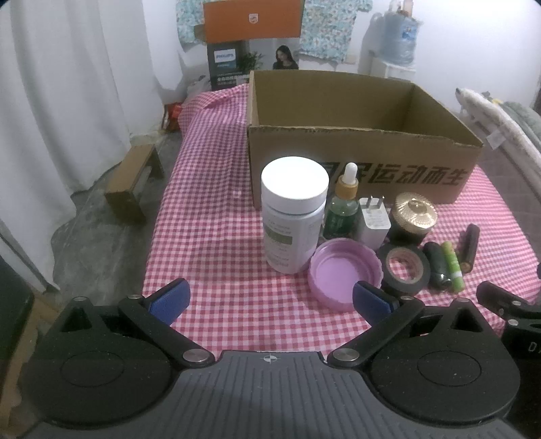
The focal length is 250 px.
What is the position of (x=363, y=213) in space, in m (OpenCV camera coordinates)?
(0.091, -0.011, 0.240)

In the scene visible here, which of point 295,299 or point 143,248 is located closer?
point 295,299

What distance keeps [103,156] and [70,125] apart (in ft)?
0.92

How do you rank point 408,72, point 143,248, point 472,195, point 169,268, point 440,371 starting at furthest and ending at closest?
point 408,72, point 143,248, point 472,195, point 169,268, point 440,371

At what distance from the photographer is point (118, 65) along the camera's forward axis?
3.240ft

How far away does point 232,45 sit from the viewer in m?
0.92

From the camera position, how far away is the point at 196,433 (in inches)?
1.34

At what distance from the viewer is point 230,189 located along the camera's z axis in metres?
0.33

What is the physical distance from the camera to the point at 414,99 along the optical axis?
37.8 centimetres

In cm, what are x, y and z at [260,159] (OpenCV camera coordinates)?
(-1.1, -6.5, 25.0)

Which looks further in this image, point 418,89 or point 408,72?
point 408,72

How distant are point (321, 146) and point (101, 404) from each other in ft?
0.82

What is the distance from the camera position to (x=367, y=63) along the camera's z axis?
5.022 ft

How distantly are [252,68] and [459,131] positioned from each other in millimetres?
1029

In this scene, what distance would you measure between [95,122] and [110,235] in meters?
0.59

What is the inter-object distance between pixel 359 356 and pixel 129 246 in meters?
0.96

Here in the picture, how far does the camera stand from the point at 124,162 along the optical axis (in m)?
0.86

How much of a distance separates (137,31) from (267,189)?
1366 mm

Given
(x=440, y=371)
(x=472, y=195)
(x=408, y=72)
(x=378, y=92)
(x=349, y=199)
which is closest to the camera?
(x=440, y=371)

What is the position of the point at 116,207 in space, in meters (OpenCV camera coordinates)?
(-0.581, -0.063, 0.823)

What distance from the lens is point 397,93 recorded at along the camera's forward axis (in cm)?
38.0

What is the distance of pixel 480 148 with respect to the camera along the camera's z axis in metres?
0.23

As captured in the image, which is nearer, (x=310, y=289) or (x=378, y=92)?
(x=310, y=289)
